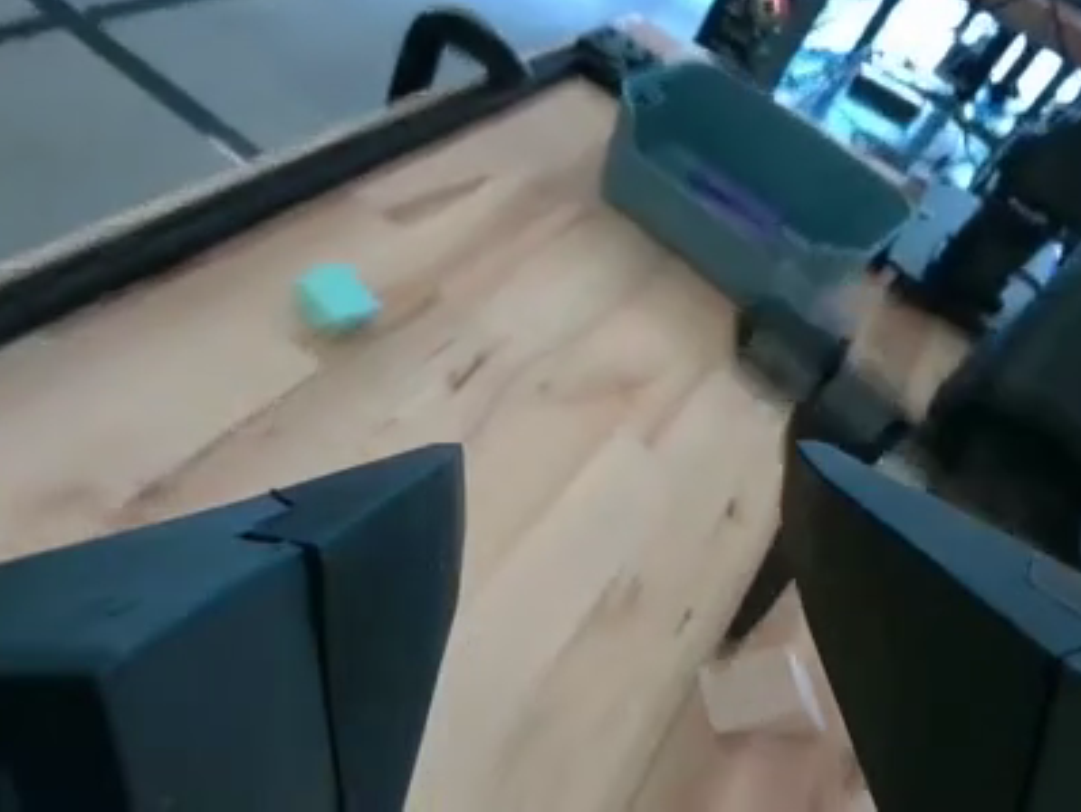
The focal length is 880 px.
Can the hand, opened 2 in, get around the small cube at x=338, y=305? Answer yes or no. Yes.
Find the depth of the small cube at x=338, y=305. Report lengths in inches. Reply in plain English. The camera depth at the small cube at x=338, y=305 is 17.6 in.
